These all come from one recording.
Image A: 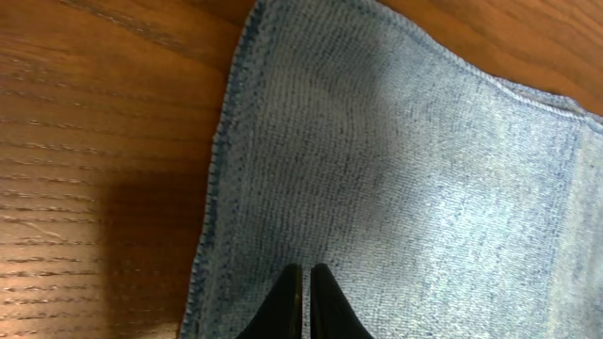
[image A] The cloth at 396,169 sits 11 centimetres from the camera.
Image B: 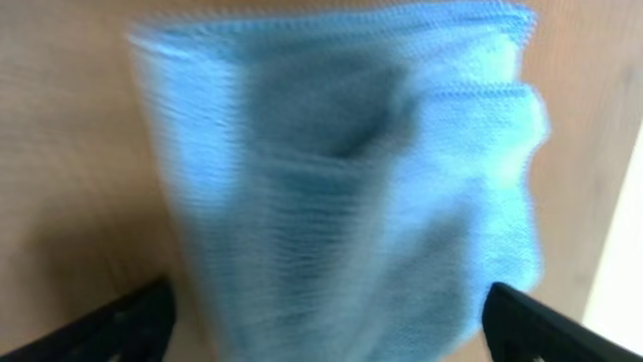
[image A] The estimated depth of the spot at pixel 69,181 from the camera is 8 centimetres.
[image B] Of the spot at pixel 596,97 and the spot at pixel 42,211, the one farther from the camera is the spot at pixel 596,97.
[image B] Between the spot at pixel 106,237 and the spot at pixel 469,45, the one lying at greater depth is the spot at pixel 469,45.
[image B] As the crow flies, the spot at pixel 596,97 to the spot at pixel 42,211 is 31 centimetres.
